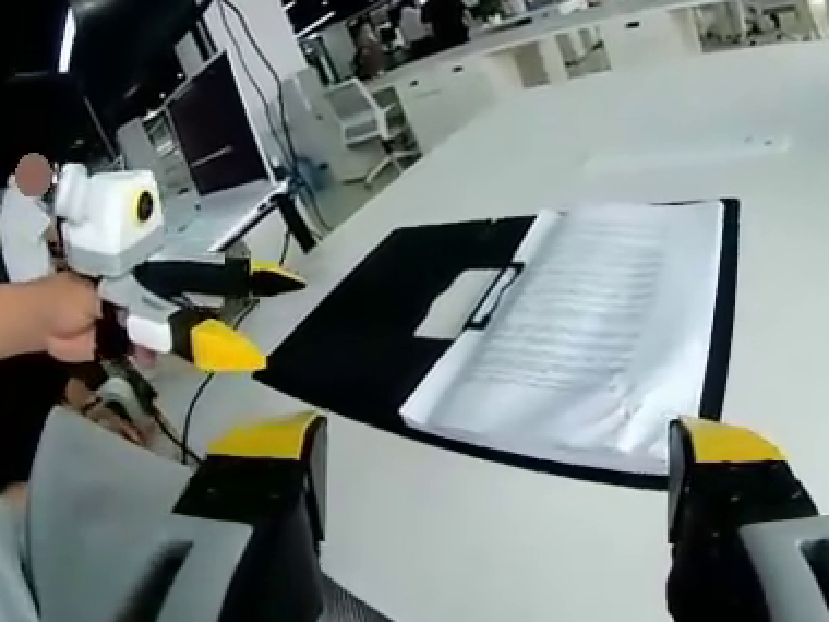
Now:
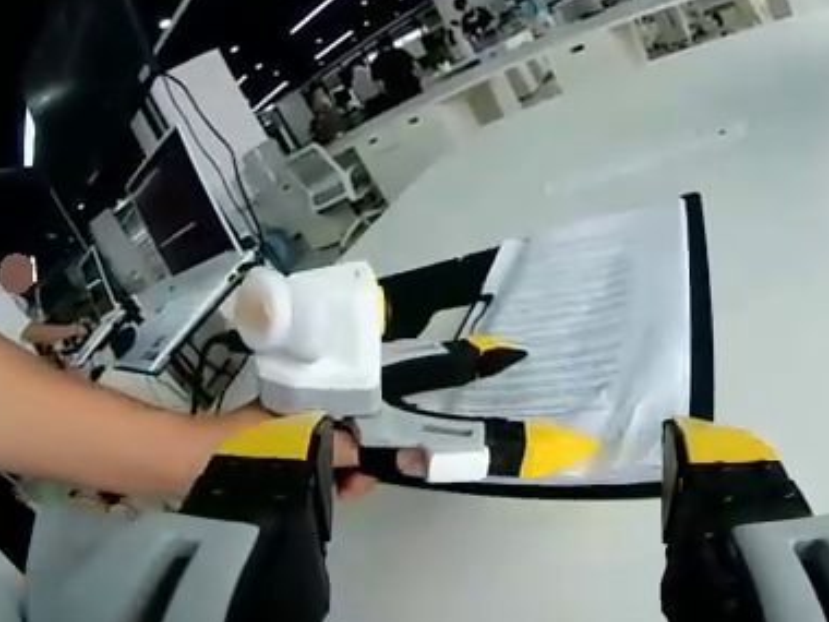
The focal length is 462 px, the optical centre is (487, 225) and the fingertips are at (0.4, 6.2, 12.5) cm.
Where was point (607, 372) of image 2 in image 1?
[623, 358]
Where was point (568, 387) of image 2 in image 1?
[584, 365]
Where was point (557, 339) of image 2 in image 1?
[579, 317]
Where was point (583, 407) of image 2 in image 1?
[596, 386]
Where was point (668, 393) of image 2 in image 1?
[680, 387]
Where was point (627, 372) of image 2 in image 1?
[642, 360]
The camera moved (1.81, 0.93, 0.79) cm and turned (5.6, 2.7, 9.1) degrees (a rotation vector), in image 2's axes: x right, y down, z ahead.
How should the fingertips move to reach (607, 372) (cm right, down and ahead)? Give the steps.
In image 1: (623, 358)
Lens distortion: too large to triangulate
Estimated depth: about 28.6 cm
Right of the camera: about 7.9 cm
Down from the camera: about 9.6 cm
Offset = (right, down, depth) - fingertips = (7.9, 9.6, 28.6) - (0.4, 6.2, 12.5) = (7.5, 3.4, 16.1) cm
Between the fingers? no
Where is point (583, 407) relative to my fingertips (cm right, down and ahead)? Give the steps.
In image 1: (596, 386)
Lens distortion: too large to triangulate
Estimated depth: about 26.9 cm
Right of the camera: about 6.0 cm
Down from the camera: about 11.3 cm
Offset = (right, down, depth) - fingertips = (6.0, 11.3, 26.9) - (0.4, 6.2, 12.5) = (5.6, 5.1, 14.4) cm
Between the fingers? no
